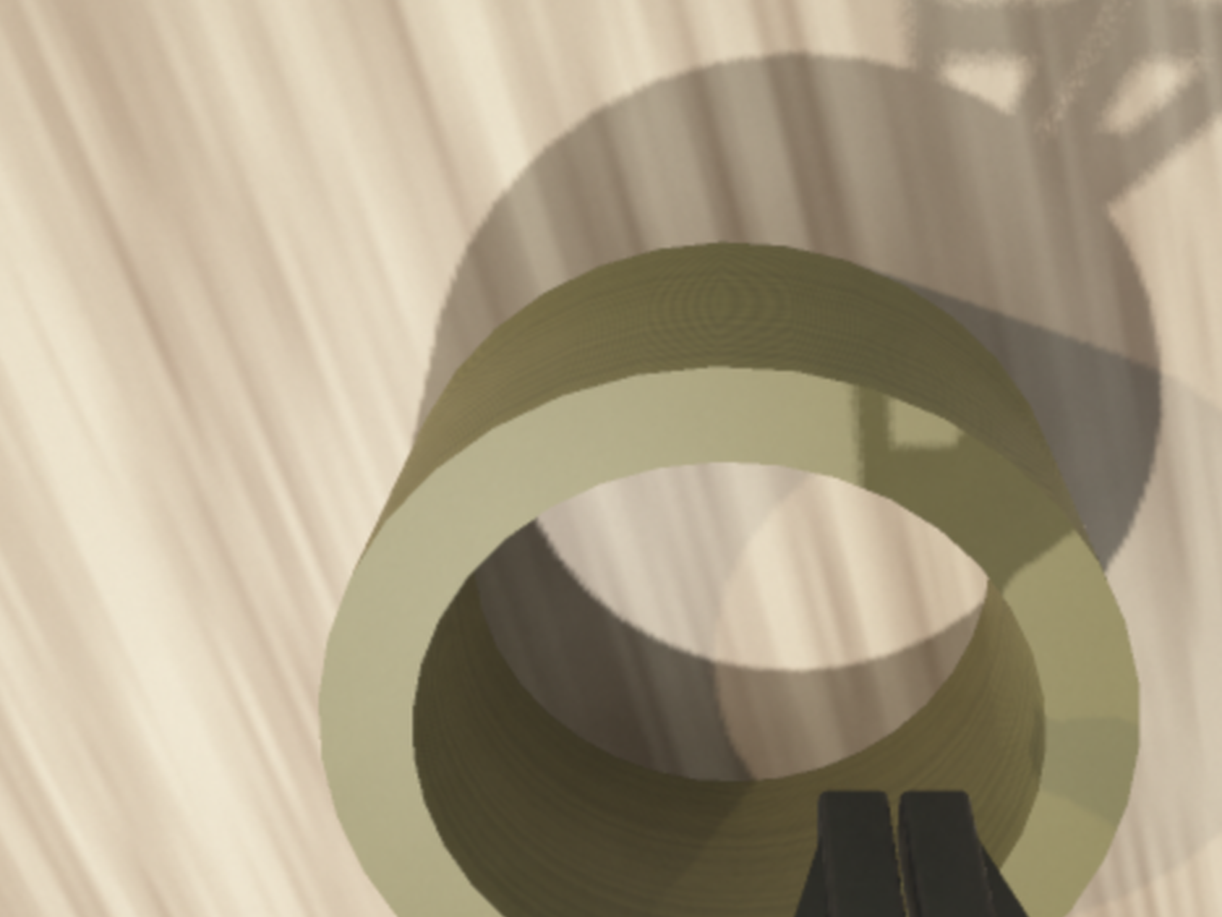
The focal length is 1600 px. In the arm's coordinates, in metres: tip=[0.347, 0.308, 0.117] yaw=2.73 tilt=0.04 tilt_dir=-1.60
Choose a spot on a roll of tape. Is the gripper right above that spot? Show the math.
Roll of tape: pixel (641, 852)
Spot straight below the gripper: (848, 504)
Offset right in the picture ~ -0.030 m
Offset up in the picture ~ -0.046 m
Picture right, in the arm's axes = (cos(yaw), sin(yaw)) = (cos(2.73), sin(2.73)) = (-0.916, 0.400)
Picture up, in the arm's axes = (-sin(yaw), cos(yaw)) = (-0.400, -0.916)
Move = offset right * picture right + offset up * picture up = -0.030 * (-0.916, 0.400) + (-0.046) * (-0.400, -0.916) = (0.046, 0.030) m
Goal = tip + move = (0.347, 0.308) + (0.046, 0.030) = (0.393, 0.338) m
Distance to move = sqrt(0.046**2 + 0.030**2) = 0.055 m
Lined up (within 0.02 m)? 0.055 >= 0.02, so no
